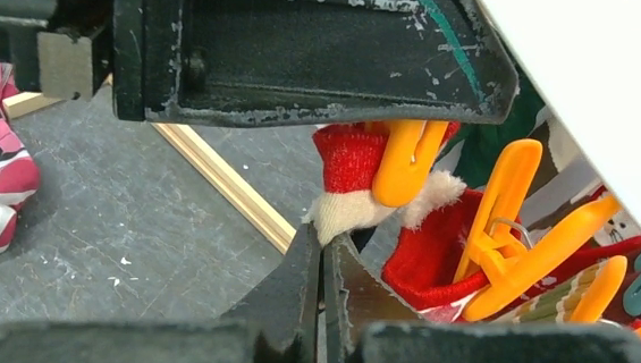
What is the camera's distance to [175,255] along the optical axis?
21.87 inches

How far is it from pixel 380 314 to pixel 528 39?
0.062 m

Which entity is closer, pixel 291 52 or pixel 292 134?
pixel 291 52

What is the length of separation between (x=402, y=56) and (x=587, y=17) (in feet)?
0.123

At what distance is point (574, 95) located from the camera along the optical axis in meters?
0.101

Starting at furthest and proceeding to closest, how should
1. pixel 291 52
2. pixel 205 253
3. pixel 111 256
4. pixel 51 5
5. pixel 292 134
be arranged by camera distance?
pixel 292 134, pixel 205 253, pixel 111 256, pixel 291 52, pixel 51 5

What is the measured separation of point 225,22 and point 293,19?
1.3 centimetres

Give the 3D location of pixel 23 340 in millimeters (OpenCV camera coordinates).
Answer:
(-20, 11, 34)

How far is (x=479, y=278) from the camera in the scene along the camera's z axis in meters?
0.134

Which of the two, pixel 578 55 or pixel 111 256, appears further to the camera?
pixel 111 256

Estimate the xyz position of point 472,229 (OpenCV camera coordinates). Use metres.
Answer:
(0.043, 0.014, 0.138)

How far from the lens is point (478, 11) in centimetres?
10.2

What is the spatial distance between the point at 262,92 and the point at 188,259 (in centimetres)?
49.7

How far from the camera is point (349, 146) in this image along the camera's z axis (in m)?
0.116

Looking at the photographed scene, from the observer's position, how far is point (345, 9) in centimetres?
9.2

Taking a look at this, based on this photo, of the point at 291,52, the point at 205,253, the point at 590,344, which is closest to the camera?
the point at 590,344

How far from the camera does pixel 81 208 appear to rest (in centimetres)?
55.0

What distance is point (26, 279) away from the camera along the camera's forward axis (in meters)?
0.485

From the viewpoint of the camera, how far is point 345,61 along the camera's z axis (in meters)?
0.097

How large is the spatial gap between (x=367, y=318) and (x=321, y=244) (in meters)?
0.046

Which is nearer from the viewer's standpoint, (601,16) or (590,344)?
(590,344)

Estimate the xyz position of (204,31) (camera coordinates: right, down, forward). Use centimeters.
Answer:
(-2.0, -2.6, 8.5)

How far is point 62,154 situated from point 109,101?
0.340ft
